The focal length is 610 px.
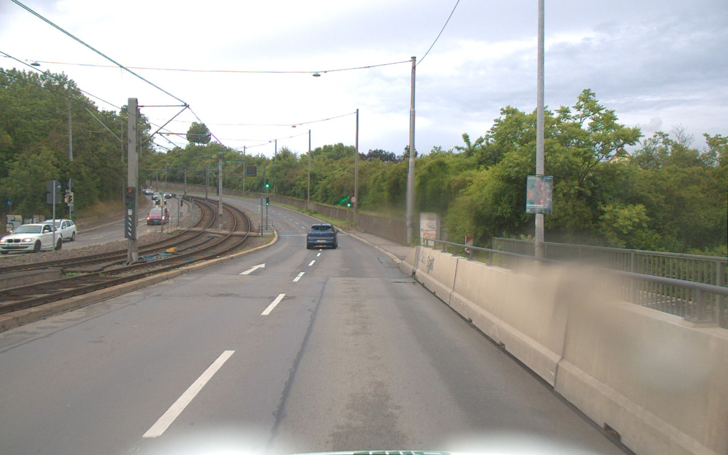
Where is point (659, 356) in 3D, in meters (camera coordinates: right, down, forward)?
(2.01, 0.88, 4.24)

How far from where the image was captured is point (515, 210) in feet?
79.6

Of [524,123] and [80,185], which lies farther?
[80,185]

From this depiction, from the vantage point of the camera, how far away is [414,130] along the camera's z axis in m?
37.9

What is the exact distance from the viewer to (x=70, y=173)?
194ft

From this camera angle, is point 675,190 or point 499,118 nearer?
point 499,118

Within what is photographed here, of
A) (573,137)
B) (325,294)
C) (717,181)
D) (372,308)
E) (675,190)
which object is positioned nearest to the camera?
(372,308)

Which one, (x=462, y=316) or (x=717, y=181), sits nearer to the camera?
(x=462, y=316)

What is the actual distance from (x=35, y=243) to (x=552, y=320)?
30768 mm

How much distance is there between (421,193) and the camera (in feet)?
134

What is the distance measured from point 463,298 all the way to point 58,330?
6.44 metres

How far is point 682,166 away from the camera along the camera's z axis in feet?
94.1

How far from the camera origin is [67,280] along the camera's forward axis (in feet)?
53.3

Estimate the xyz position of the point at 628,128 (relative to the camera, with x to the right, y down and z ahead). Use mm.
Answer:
(8685, -3050, 20609)

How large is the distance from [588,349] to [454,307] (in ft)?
19.9

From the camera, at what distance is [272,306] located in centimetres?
1136

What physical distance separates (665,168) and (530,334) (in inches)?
883

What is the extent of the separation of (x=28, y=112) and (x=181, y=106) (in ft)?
173

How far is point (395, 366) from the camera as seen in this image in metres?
6.74

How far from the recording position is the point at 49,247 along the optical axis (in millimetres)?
31814

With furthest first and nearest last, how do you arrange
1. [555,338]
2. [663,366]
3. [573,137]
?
[573,137], [555,338], [663,366]

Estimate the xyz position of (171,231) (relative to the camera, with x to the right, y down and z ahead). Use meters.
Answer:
(-17.06, 0.64, 52.54)

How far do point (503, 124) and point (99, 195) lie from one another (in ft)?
193
